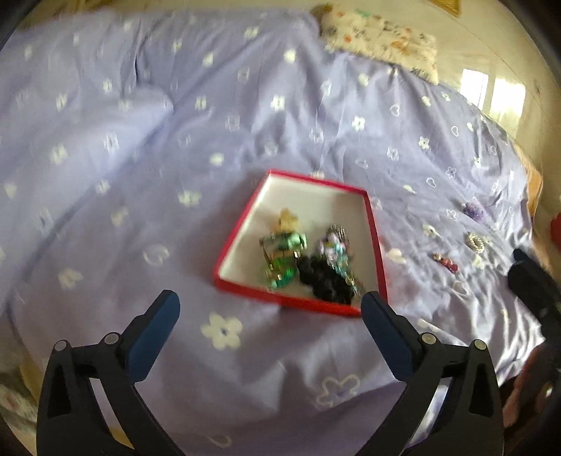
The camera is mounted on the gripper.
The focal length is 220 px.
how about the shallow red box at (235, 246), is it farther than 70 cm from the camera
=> No
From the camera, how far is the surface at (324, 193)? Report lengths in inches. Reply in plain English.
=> The range from the camera to the surface at (324, 193) is 17.3 in.
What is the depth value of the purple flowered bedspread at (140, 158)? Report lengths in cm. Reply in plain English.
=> From the lens, the purple flowered bedspread at (140, 158) is about 48.0 cm away.
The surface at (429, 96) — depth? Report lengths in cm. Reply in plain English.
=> The z-distance from the camera to the surface at (429, 96) is 46.9 cm.
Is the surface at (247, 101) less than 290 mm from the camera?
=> No
